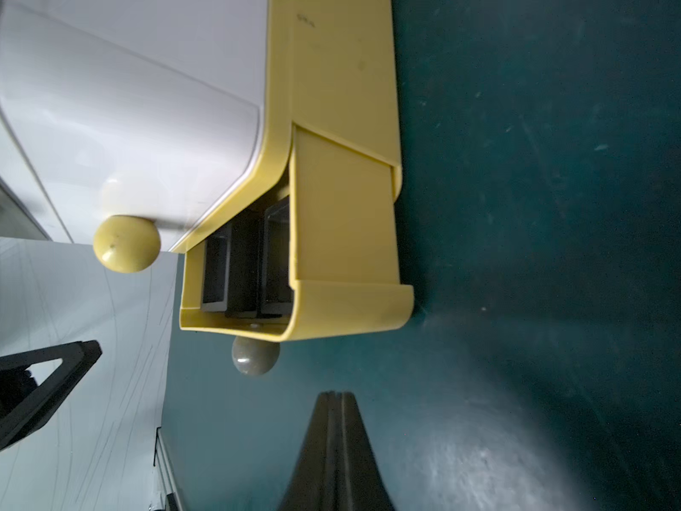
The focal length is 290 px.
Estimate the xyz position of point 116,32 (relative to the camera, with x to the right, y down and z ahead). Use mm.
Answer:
(-61, -57, 74)

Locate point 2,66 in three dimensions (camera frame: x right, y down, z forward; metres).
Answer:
(-0.077, -0.040, 0.060)

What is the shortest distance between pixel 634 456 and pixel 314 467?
83 millimetres

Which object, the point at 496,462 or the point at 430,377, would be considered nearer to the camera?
the point at 496,462

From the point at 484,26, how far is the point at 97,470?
878 millimetres

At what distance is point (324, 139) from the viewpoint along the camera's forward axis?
11.3 cm

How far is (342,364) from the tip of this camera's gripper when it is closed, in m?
0.07

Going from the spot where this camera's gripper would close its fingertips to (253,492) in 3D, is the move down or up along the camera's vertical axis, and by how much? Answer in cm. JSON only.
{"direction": "down", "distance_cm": 13.0}

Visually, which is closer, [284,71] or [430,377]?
[284,71]

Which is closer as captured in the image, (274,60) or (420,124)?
(274,60)

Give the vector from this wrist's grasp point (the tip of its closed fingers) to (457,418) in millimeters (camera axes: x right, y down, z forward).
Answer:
(45, 9, 19)

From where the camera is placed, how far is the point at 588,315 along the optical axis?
8.9 cm

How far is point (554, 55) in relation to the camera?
10.1 cm

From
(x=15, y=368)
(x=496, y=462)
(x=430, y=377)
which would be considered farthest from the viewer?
(x=15, y=368)

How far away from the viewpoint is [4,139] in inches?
2.96

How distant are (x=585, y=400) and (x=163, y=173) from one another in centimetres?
15.1

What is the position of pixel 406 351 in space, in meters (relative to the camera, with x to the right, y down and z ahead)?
(0.030, 0.041, 0.134)

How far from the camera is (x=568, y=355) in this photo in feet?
0.30

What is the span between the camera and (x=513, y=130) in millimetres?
109

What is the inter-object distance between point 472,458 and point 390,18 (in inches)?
7.63

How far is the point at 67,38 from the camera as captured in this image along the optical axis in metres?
0.07

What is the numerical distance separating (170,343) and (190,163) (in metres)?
0.61

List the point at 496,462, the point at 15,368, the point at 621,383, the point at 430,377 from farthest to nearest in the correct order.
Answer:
1. the point at 15,368
2. the point at 430,377
3. the point at 496,462
4. the point at 621,383

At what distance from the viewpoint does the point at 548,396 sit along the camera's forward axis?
0.308 ft

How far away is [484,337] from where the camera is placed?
110 mm

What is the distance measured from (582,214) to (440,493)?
0.11 meters

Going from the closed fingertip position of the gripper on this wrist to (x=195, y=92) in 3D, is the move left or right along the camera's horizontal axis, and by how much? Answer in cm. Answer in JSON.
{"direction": "left", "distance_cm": 4.4}
